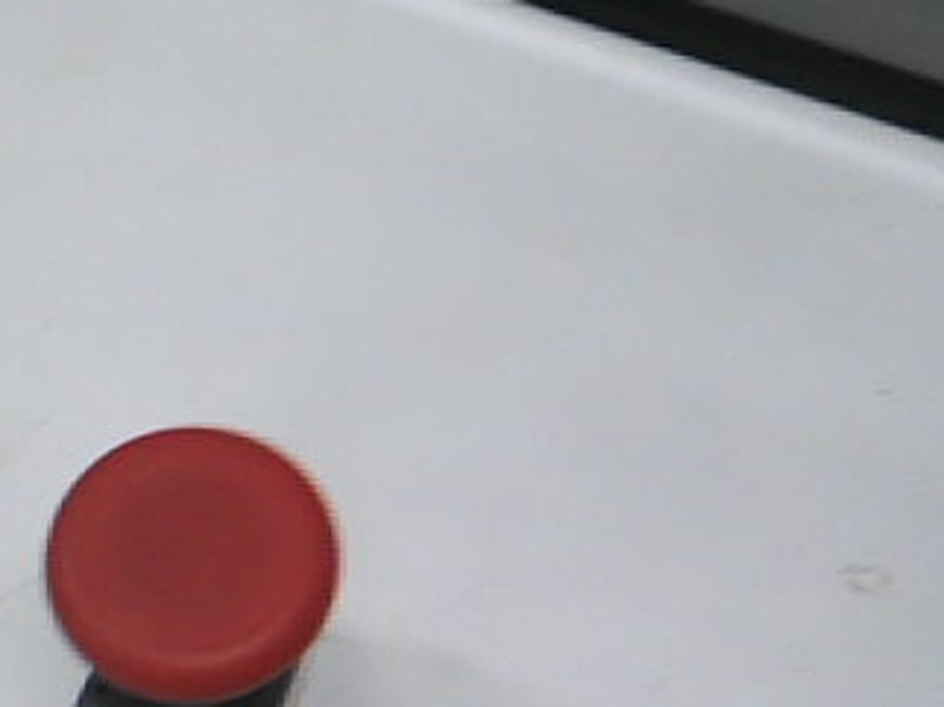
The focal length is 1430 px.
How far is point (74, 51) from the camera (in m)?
0.32
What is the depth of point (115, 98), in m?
0.32
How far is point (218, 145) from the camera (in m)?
0.32
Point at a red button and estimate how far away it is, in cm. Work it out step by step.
Location: (194, 555)
Endpoints: (48, 566), (335, 566)
Apparent span = 335 - 48 = 287 px
True span ~ 3.7 cm
Depth = focal length * true span / apparent span = 1430 * 3.7 / 287 = 18.4 cm
